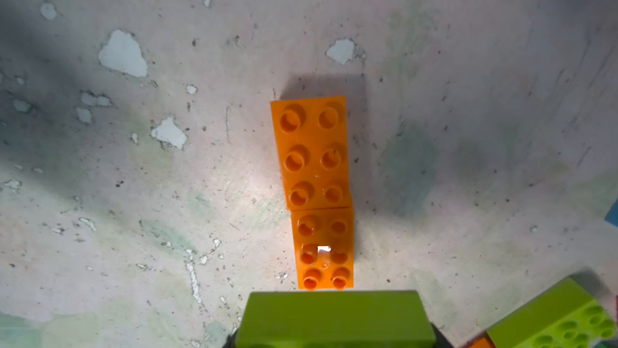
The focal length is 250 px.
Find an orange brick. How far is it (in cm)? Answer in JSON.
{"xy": [321, 227], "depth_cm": 12.1}
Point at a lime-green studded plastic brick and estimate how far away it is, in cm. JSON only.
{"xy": [321, 344], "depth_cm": 7.1}
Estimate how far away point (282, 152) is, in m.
0.108
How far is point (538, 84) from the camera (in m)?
0.118
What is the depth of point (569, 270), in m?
0.158
